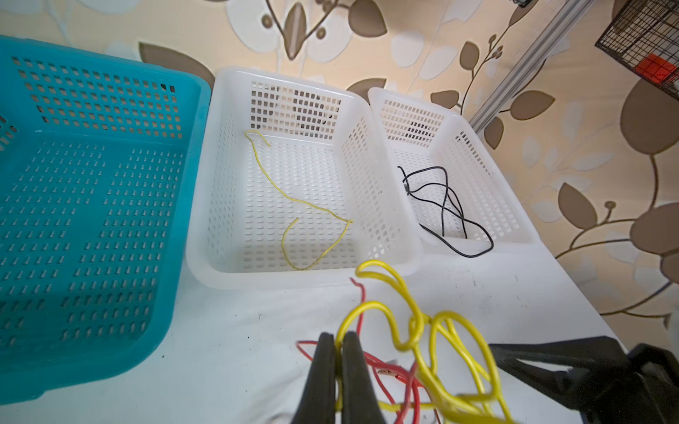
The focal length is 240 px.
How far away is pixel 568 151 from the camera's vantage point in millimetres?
566

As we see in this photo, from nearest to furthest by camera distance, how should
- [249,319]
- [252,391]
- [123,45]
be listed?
[252,391] < [249,319] < [123,45]

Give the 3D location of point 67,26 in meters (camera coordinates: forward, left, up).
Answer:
(0.287, 0.330, 0.211)

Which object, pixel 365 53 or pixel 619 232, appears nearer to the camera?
pixel 365 53

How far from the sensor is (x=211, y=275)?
0.21 meters

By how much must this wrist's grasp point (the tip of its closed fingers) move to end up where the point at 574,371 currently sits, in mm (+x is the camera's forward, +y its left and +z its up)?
(84, -179, -62)

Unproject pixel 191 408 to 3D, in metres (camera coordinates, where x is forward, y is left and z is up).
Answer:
(0.234, 0.147, -0.182)

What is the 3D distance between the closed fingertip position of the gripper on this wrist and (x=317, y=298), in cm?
24.7

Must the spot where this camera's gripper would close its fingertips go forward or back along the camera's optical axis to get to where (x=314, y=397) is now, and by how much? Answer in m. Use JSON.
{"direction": "back", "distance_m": 0.032}

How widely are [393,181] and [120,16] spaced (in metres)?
0.41

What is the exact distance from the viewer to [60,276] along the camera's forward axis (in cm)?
25.3

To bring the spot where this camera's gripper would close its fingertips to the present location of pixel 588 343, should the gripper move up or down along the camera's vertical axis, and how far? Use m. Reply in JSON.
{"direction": "down", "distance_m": 0.037}

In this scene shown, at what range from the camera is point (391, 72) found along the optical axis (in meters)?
0.50

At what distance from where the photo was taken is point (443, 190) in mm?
548

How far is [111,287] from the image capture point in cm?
26.2

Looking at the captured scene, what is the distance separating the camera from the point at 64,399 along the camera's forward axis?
21.2 cm

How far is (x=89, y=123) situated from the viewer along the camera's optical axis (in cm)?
34.0

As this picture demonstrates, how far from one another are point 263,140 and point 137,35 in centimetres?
20.8

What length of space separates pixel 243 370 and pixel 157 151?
12.99 inches

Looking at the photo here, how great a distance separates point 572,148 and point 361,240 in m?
0.57

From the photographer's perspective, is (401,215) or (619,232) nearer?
(401,215)

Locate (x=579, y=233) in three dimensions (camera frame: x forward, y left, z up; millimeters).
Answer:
(564, -576, -49)

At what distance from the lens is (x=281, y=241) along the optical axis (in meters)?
0.35

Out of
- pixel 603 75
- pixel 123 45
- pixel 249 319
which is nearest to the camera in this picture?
pixel 249 319

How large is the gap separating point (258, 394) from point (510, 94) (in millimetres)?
840

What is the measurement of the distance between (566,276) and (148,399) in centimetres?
76.1

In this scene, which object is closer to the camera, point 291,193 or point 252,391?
point 252,391
